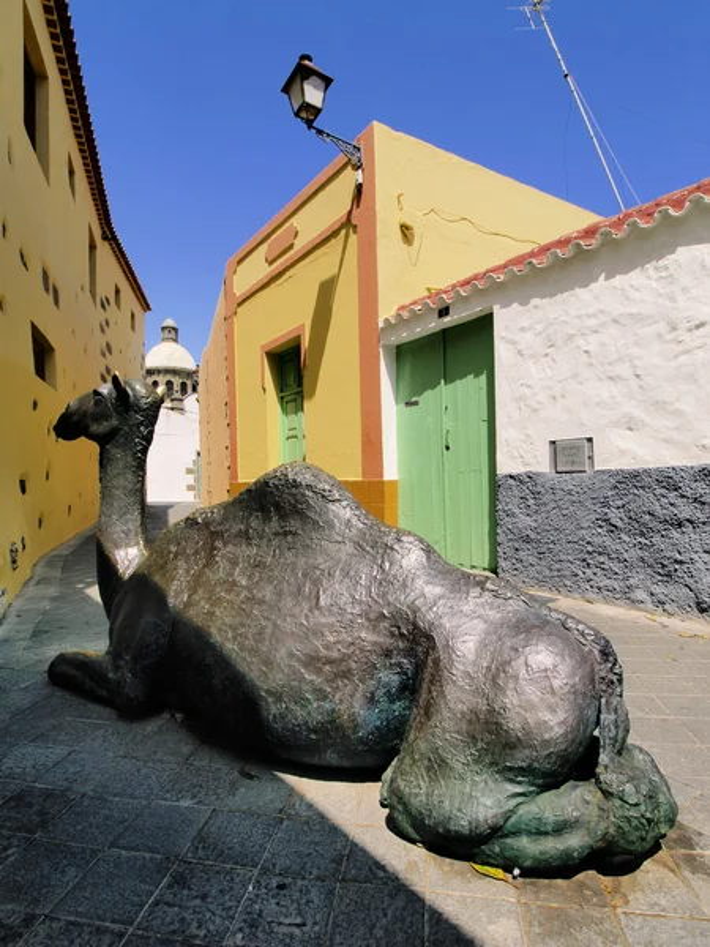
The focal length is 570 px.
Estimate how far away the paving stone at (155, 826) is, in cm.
157.8
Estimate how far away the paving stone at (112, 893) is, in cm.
135.2
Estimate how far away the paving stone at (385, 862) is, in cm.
144.5
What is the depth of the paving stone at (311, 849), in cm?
148.6
